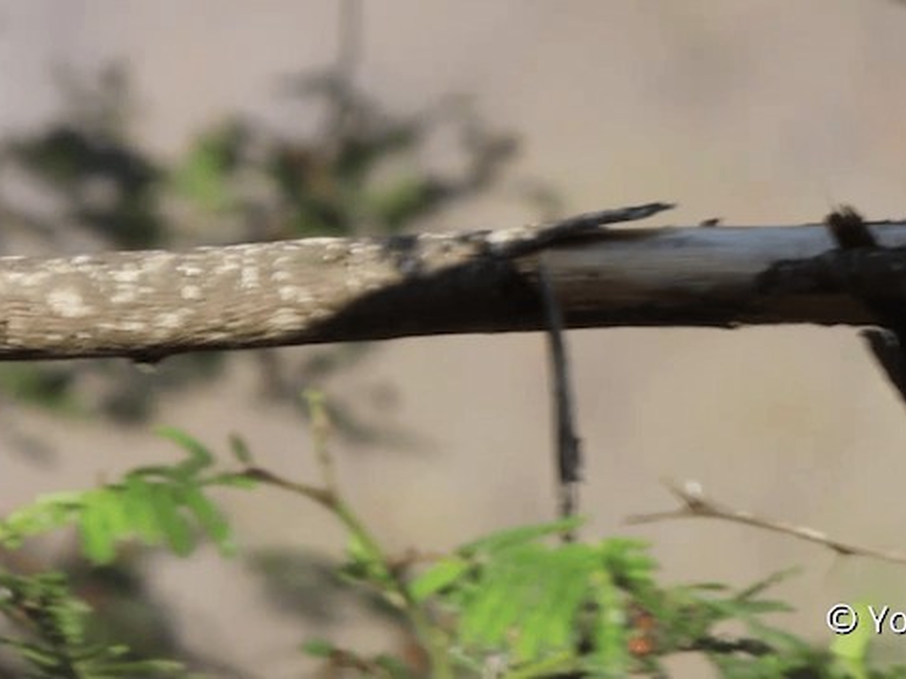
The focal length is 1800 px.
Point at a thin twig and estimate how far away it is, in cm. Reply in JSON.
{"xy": [561, 406], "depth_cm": 34.0}
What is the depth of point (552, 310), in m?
0.339
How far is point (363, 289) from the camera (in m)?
0.343
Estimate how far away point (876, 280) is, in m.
0.327
